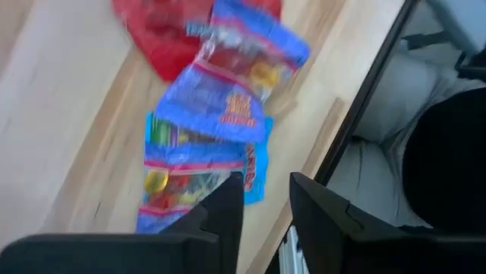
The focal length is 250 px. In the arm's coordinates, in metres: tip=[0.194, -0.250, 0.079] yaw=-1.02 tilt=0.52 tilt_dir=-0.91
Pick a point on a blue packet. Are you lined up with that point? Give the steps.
Blue packet: pixel (257, 151)
Where the gripper would land: (210, 142)
Gap right in the picture ≈ 0.040 m
Gap up in the picture ≈ -0.014 m
Picture right, in the arm's axes = (cos(yaw), sin(yaw)) = (cos(-1.02), sin(-1.02)) = (0.523, -0.852)
Picture up, in the arm's axes = (-sin(yaw), cos(yaw)) = (0.852, 0.523)
Move = gap right * picture right + gap up * picture up = 0.040 * (0.523, -0.852) + (-0.014) * (0.852, 0.523) = (0.009, -0.041) m
Goal = tip + move = (0.194, -0.250) + (0.009, -0.041) = (0.203, -0.291) m
Distance to move = sqrt(0.009^2 + (-0.041)^2) = 0.042 m
Lined up (within 0.02 m)? 0.042 >= 0.02, so no
